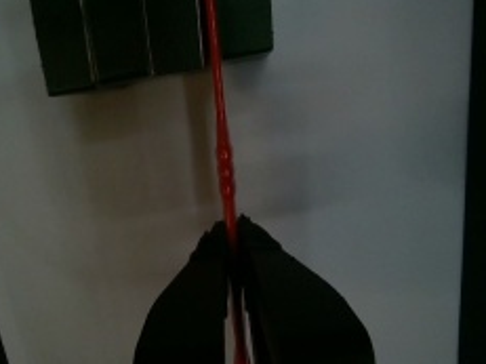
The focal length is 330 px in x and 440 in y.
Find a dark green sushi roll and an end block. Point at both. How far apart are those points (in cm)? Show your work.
Dark green sushi roll: pixel (152, 21), depth ≈ 11.4 cm
End block: pixel (244, 11), depth ≈ 11.4 cm
Gap across the image ≈ 3.2 cm
Depth gap = 11.4 - 11.4 = 0.0 cm
Total distance = √(gap across the image² + depth gap²) = √(3.2² + 0.0²) = 3.2 cm
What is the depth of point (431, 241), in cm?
17.6
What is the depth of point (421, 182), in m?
0.17
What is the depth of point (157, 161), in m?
0.18
